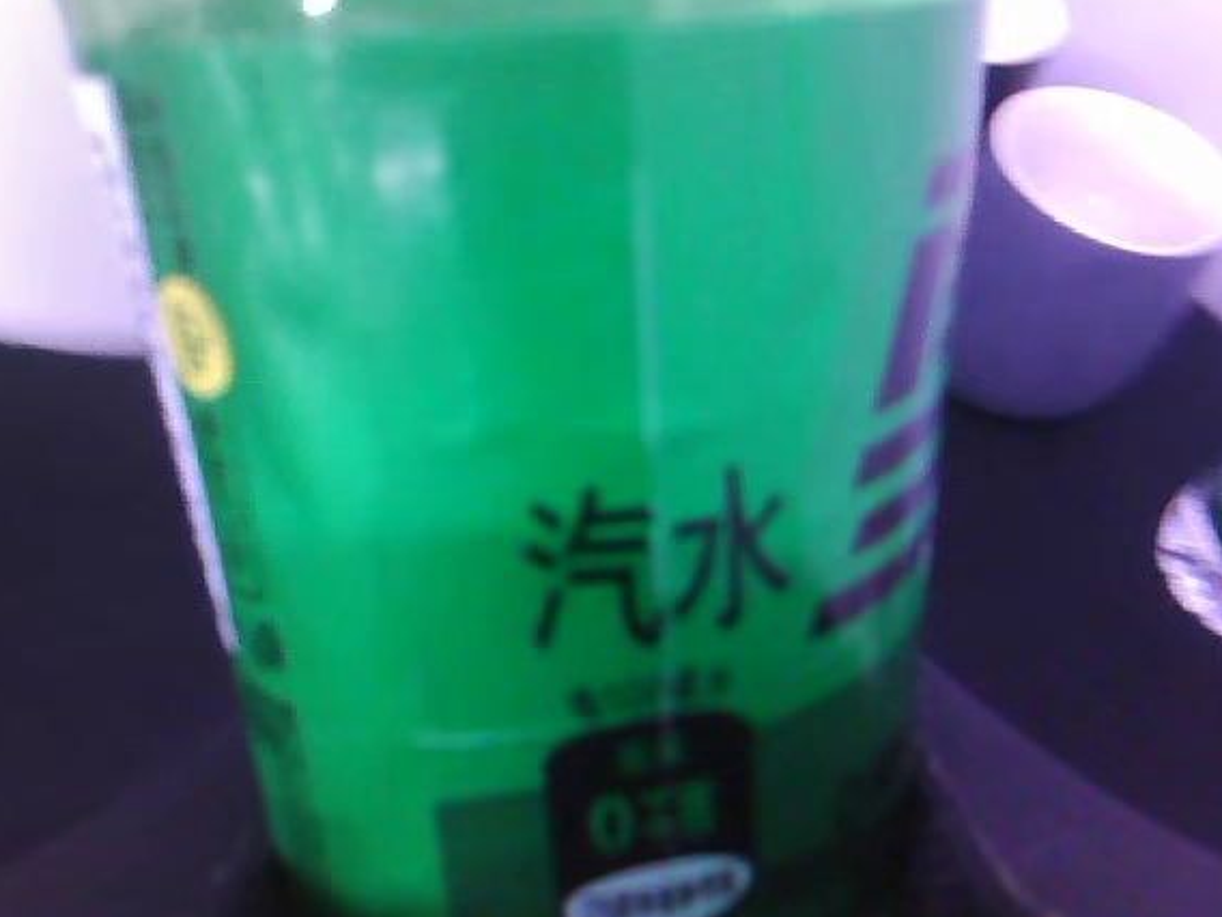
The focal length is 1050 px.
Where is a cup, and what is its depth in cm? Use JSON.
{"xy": [1106, 201], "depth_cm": 33.9}
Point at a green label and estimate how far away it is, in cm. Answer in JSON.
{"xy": [556, 315], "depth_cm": 5.5}
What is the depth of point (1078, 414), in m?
0.368
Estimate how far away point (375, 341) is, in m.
0.055
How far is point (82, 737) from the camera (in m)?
0.256
